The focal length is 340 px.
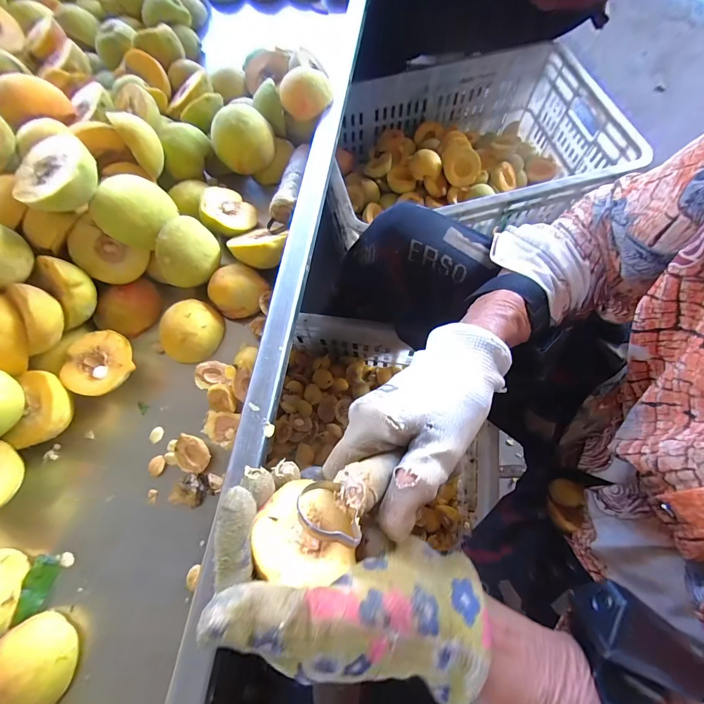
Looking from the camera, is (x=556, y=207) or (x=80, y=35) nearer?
(x=80, y=35)

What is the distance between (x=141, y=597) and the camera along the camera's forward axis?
331mm

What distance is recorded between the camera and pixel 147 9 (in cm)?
44.2

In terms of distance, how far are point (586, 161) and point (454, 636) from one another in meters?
0.845

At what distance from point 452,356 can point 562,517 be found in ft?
0.829

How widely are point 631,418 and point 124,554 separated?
0.472 m

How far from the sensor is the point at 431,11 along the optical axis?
597mm

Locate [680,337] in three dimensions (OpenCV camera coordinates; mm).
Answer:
(233, -10, 243)

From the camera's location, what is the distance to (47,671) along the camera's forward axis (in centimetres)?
23.1

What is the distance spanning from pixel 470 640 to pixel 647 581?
8.58 inches

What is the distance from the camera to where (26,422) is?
0.923 ft

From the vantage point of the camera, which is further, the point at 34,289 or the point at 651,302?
the point at 34,289

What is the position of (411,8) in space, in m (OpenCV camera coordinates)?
(0.105, -0.604, 0.604)

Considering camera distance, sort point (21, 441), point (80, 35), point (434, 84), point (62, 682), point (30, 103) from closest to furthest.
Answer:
point (62, 682) < point (21, 441) < point (30, 103) < point (80, 35) < point (434, 84)

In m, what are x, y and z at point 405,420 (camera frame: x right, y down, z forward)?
(0.031, 0.040, 0.201)

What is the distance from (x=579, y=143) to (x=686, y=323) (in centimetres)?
65.6

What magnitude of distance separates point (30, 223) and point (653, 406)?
1.699 feet

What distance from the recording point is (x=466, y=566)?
0.639ft

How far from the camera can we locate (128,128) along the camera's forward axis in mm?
314

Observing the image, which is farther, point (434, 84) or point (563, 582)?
point (434, 84)

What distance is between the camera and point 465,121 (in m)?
0.813

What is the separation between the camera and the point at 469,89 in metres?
0.732

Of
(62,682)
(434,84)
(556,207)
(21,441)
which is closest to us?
(62,682)
